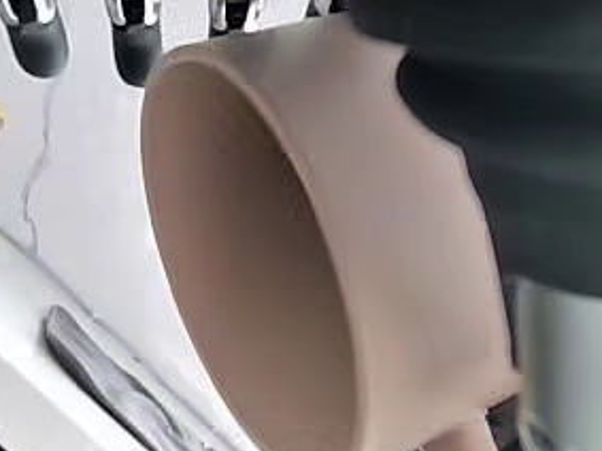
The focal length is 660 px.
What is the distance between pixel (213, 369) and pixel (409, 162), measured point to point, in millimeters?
104 mm

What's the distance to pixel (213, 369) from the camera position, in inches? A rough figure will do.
8 in

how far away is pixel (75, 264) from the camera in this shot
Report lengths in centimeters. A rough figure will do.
91 cm

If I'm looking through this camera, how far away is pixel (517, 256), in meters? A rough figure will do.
0.07 m

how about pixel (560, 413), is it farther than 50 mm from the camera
yes

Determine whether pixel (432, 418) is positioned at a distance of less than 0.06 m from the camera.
no

